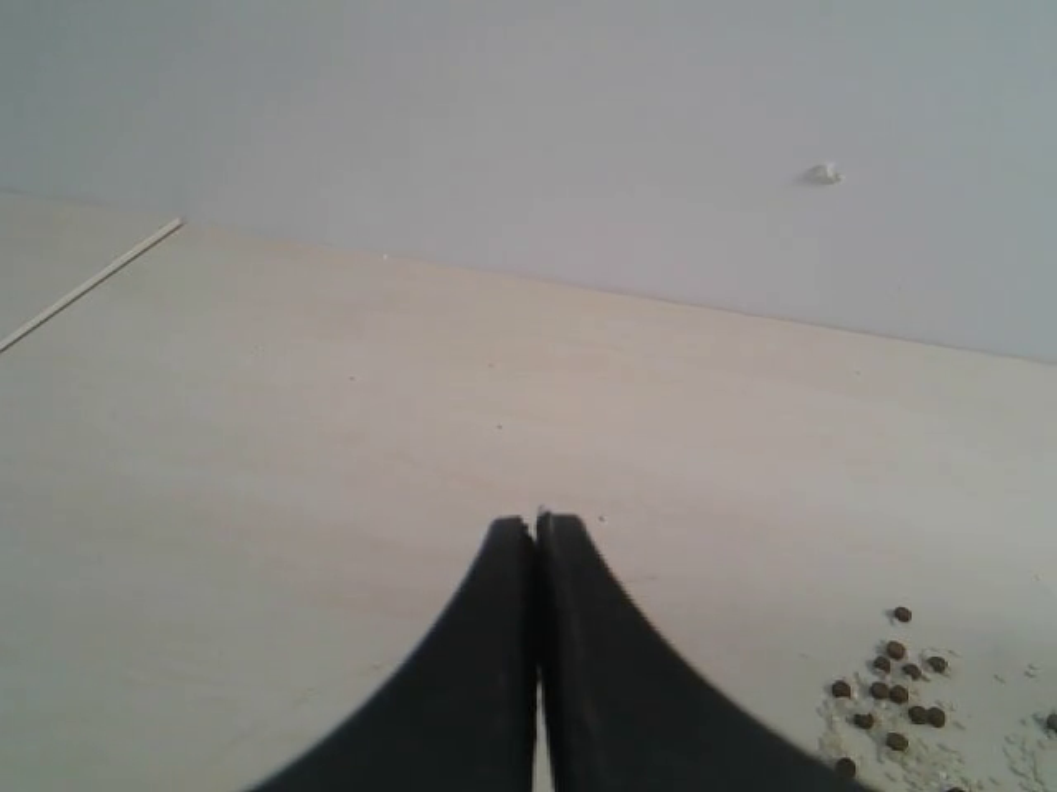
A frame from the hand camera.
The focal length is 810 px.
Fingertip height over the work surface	19.8 centimetres
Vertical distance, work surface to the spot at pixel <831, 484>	0.0 centimetres
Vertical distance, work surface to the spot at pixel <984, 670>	0.0 centimetres
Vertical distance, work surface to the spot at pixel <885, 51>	21.6 centimetres
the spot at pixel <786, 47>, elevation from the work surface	21.0 centimetres
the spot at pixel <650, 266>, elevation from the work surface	2.8 centimetres
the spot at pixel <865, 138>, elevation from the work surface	15.6 centimetres
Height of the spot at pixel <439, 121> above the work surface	12.2 centimetres
